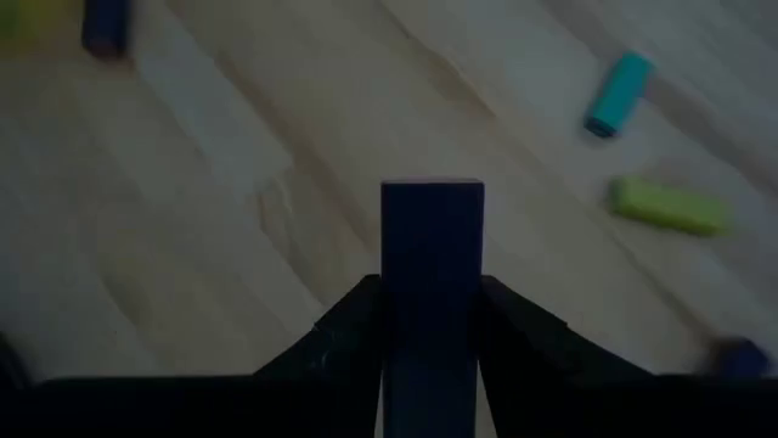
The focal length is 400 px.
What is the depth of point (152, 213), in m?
0.26
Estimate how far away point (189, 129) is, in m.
0.28
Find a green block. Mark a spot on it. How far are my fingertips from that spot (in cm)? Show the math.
Where the fingertips would meet: pixel (430, 288), depth ~ 10.9 cm
Green block: pixel (676, 208), depth ~ 27.2 cm
Forward = object depth - fingertip depth = 27.2 - 10.9 = 16.3 cm
Right of the fingertips ~ 18.7 cm
Down from the fingertips ~ -2.7 cm
Distance = sqrt(forward**2 + right**2 + down**2) = sqrt(16.3**2 + 18.7**2 + (-2.7)**2) = 25.0 cm
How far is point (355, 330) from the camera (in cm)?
7.1
